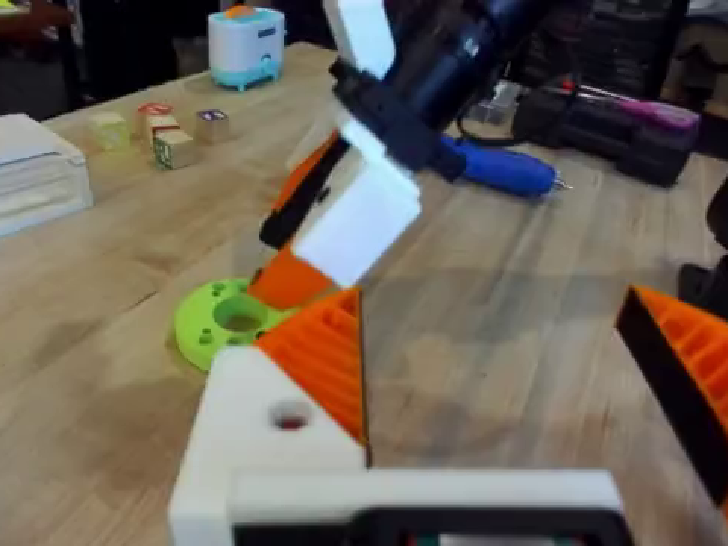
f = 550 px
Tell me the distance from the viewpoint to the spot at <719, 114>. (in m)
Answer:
about 1.625 m
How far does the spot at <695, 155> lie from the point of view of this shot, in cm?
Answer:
about 84.3 cm
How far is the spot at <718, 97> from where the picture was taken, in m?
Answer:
about 1.617 m
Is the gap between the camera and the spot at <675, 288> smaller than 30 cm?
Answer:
no
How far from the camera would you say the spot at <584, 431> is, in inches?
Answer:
about 14.5 in
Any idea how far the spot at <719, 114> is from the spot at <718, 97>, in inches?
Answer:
about 1.9 in
